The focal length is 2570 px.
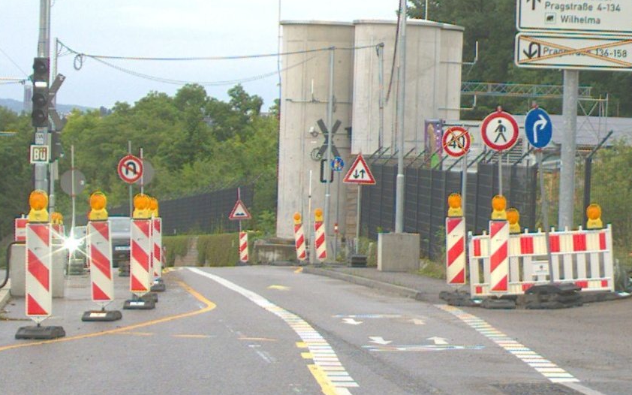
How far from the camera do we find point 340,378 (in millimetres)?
23557

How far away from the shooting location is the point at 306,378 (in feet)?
77.2

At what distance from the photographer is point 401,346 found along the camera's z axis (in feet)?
94.3

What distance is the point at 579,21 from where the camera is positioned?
128 ft
